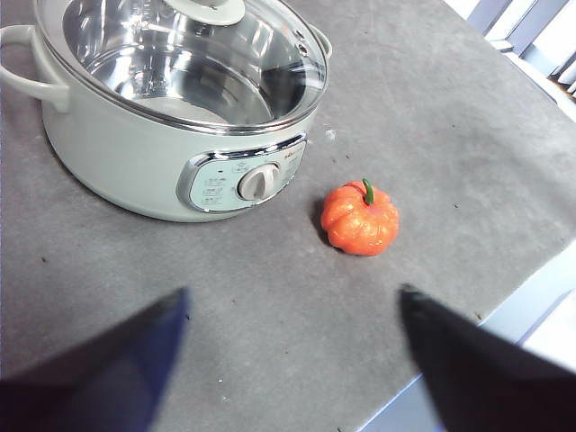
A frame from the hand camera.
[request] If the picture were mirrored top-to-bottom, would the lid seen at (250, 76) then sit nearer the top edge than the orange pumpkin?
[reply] No
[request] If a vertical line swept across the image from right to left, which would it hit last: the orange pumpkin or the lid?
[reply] The lid
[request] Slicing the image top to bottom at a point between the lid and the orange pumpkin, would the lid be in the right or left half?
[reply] Left
